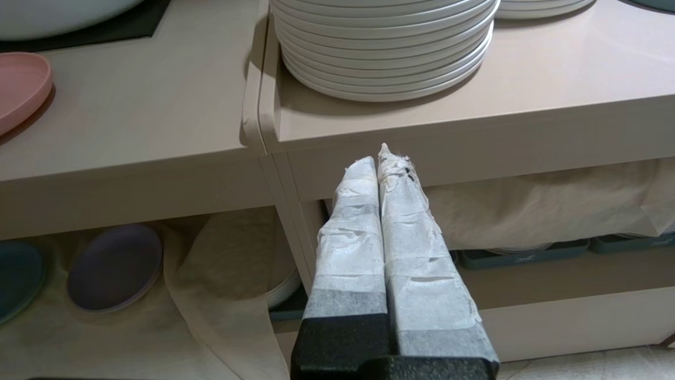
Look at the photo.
What's the depth of the white cloth at (215, 302) in this frame (mm)? Return JSON.
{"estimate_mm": 722}

distance camera point (69, 142)
Use mm. Return JSON.
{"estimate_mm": 402}

Depth reading at point (574, 231) (mm)? Return JSON.
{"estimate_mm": 692}

How far away does the purple small plate at (114, 266) sit from the point where this was shot (mm)? Return JSON.
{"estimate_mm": 788}

